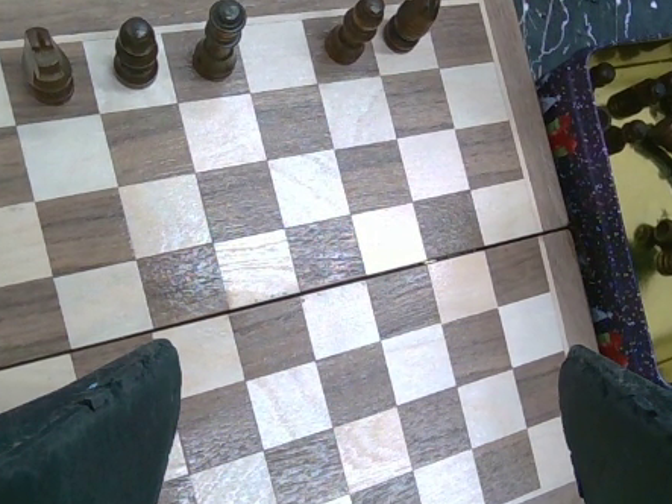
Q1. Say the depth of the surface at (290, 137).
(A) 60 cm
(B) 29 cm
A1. B

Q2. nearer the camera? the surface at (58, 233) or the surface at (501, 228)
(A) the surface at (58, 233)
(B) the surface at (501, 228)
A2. A

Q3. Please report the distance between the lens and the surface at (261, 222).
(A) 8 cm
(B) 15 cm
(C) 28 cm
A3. C

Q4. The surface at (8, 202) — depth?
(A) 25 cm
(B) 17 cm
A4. A

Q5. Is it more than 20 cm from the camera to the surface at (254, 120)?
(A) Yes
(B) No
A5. A

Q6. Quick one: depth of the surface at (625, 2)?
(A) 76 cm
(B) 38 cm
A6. B

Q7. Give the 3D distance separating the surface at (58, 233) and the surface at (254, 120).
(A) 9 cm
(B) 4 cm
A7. A

